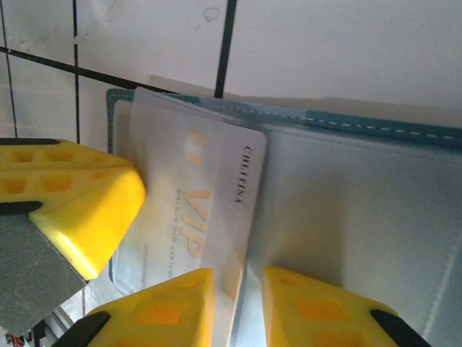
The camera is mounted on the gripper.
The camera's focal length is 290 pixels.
If the goal is to get the card holder @ (346, 217) nearer the photo's vertical midline, should I tap its left or right side?
(A) right
(B) left
(A) right
Which way should the card holder @ (346, 217) slide to get closer to the centre of the photo, right or left?
(A) right
(B) left
(B) left
